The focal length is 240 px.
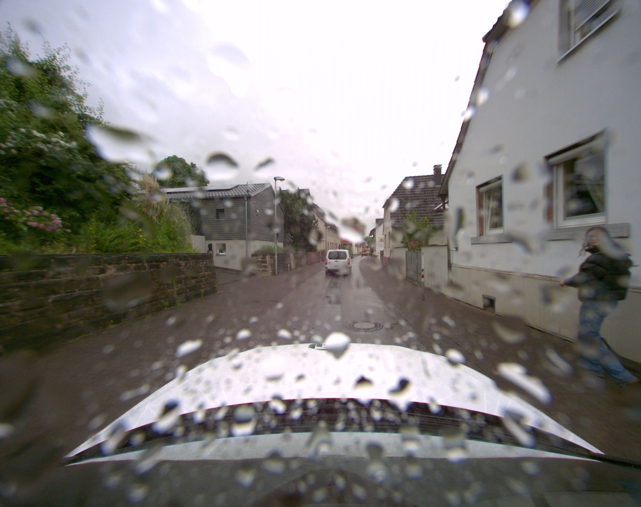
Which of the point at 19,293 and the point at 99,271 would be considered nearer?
the point at 19,293

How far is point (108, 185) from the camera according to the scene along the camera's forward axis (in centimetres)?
580

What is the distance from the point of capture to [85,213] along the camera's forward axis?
623 cm

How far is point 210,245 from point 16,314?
42.9 ft

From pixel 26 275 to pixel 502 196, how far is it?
8564 mm

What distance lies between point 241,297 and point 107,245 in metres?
3.74

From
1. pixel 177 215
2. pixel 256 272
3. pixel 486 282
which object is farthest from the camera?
pixel 256 272

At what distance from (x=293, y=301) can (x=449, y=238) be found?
5.22 metres

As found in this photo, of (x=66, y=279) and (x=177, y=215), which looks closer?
(x=66, y=279)

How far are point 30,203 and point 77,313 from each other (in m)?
2.35

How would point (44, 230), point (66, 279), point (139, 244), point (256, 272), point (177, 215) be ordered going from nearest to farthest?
point (66, 279), point (44, 230), point (139, 244), point (177, 215), point (256, 272)

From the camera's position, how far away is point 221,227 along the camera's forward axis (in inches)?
633

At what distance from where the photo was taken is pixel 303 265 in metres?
24.2

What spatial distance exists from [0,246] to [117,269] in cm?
155

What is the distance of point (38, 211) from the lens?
175 inches

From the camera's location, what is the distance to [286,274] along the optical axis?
1609 centimetres

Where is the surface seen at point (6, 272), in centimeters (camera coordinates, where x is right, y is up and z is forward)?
(-452, -29, 340)

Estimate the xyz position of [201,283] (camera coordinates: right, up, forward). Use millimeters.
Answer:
(-4125, -1018, 7989)

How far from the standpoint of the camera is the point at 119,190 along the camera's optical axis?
6237mm

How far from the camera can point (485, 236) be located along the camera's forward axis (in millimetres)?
5744

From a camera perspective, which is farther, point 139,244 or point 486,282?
point 139,244

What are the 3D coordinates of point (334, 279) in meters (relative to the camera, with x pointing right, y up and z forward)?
(0.63, -1.81, 16.16)

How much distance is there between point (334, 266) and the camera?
53.2 feet
